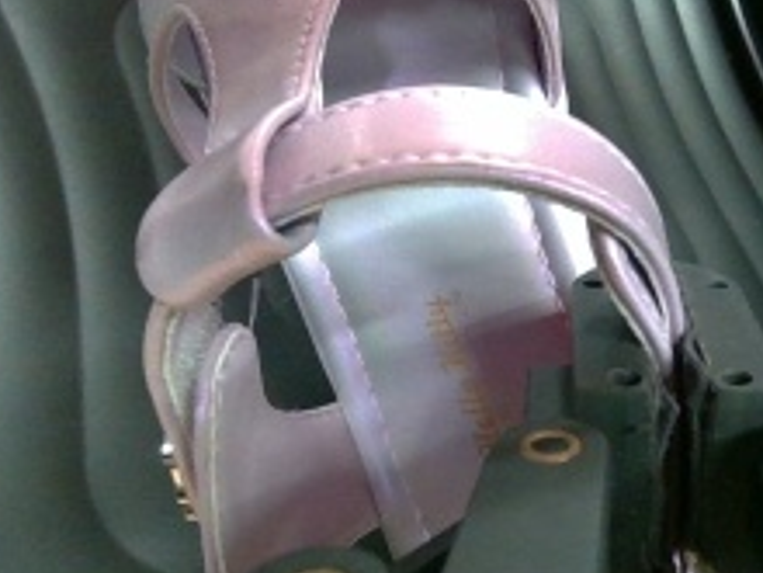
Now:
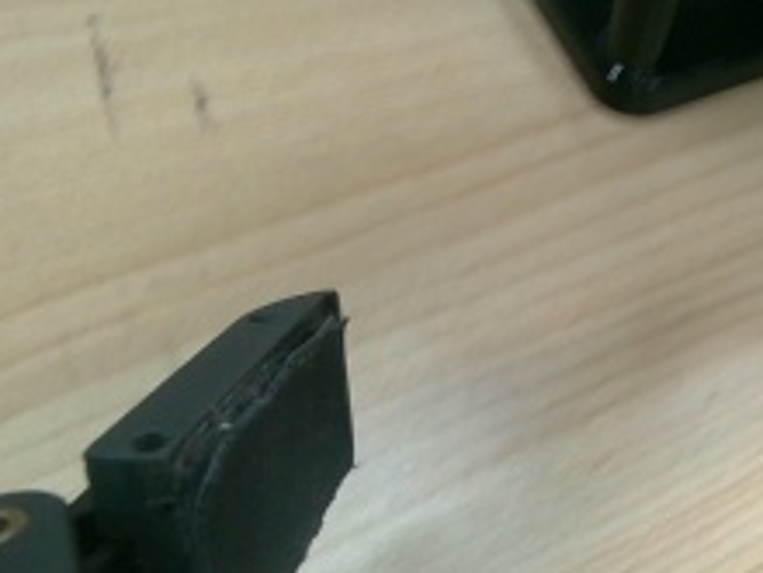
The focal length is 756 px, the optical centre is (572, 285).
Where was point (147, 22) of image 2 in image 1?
out of view
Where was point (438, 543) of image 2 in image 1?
out of view
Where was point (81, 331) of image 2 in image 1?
out of view
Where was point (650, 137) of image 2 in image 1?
out of view
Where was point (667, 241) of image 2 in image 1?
out of view
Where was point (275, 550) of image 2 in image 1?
on the gripper
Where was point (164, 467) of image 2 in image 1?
on the gripper
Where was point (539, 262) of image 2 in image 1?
out of view
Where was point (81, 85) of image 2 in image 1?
out of view
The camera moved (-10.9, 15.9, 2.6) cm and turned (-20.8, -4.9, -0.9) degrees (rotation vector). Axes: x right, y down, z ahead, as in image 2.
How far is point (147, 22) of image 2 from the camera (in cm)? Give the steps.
Match in image 1: out of view, so can't triangulate
Estimated depth ≈ 20.0 cm
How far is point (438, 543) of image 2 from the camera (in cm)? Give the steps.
Match in image 1: out of view, so can't triangulate
Estimated depth ≈ 14.9 cm
